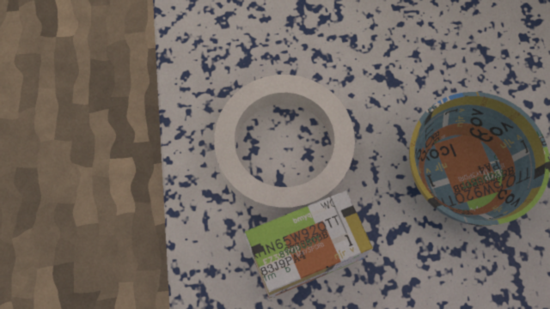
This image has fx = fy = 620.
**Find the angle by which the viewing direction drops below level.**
72 deg

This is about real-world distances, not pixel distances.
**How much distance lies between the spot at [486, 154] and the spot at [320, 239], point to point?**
166mm

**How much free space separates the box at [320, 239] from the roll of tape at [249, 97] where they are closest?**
7mm

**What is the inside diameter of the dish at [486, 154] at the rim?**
94mm

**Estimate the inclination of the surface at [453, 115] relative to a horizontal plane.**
66 deg

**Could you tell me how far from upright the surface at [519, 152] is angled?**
25 deg

